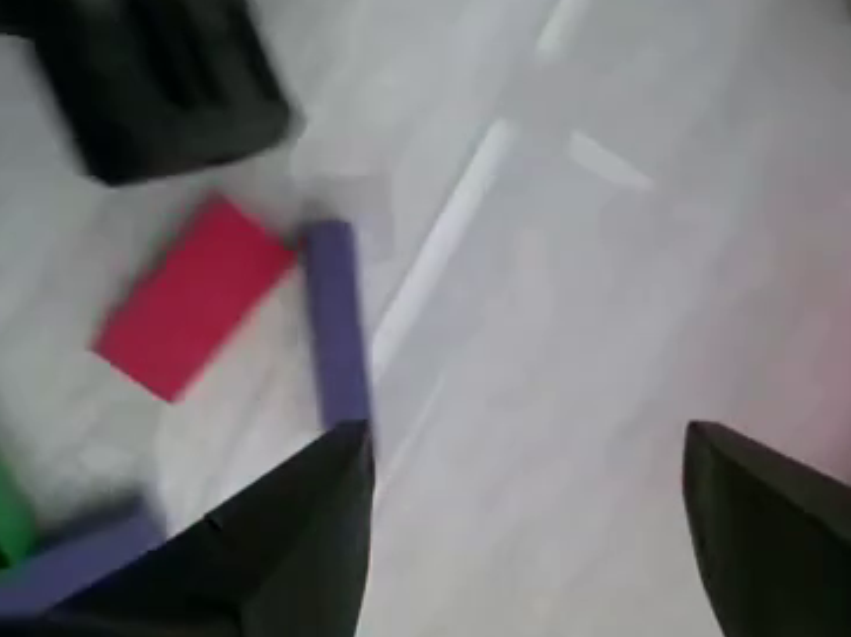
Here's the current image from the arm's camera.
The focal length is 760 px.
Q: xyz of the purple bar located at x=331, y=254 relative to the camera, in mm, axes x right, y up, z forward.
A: (-33, 24, 230)
